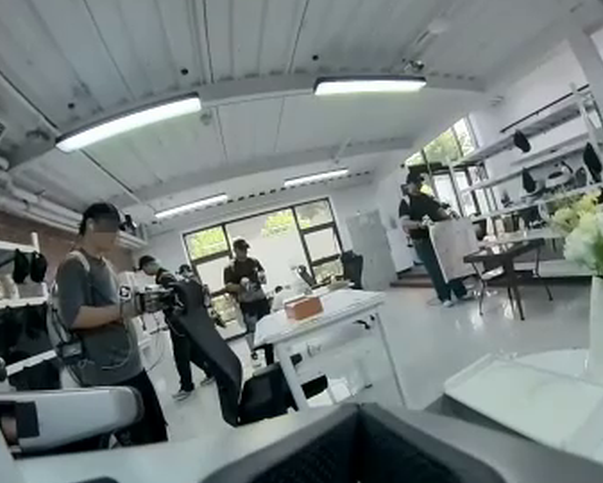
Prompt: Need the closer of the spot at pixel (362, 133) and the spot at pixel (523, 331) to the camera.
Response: the spot at pixel (523, 331)

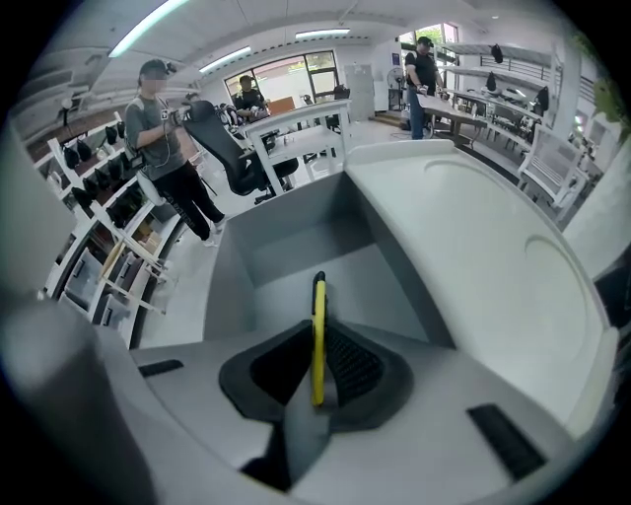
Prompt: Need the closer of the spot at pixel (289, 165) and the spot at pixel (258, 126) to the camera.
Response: the spot at pixel (258, 126)

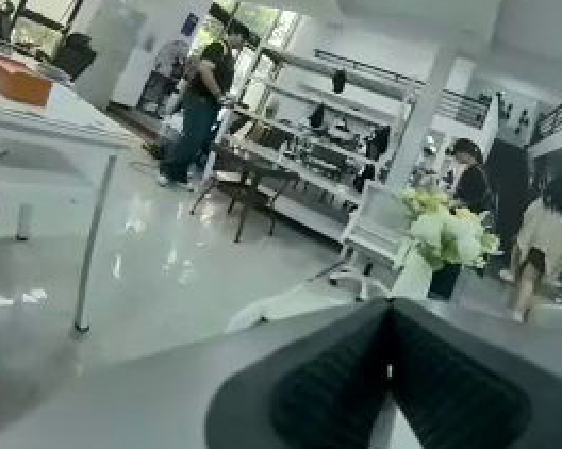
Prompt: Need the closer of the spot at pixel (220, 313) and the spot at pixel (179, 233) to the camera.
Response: the spot at pixel (220, 313)

